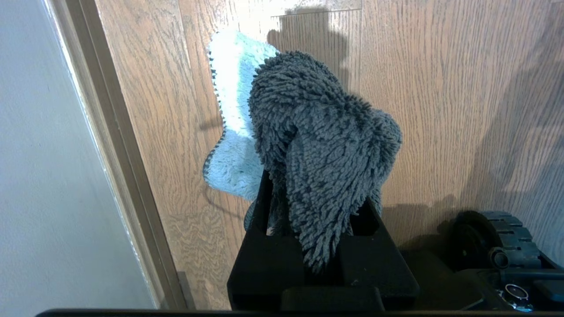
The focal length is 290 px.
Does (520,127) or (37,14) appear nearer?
(37,14)

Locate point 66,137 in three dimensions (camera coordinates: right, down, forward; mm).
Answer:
(-305, -35, 398)

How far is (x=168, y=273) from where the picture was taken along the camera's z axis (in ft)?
2.080

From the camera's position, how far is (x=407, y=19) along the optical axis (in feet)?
1.399

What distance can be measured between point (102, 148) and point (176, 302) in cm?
40.8

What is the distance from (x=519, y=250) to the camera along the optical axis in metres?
0.427

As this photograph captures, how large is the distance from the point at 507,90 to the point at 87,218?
694mm

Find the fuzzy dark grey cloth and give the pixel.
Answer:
[321,145]

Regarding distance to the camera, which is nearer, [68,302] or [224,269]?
[68,302]

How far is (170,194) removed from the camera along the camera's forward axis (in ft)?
1.881

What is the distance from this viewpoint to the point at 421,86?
46.7 cm

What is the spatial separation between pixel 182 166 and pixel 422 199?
1.529 ft

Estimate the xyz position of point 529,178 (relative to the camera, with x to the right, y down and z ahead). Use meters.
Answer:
(0.456, 0.030, 0.530)

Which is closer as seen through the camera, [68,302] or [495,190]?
[68,302]

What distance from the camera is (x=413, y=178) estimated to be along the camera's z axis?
0.537 meters

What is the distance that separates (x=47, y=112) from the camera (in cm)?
37.0

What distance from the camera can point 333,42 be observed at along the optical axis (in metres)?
0.444

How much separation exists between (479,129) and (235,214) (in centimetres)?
47.5
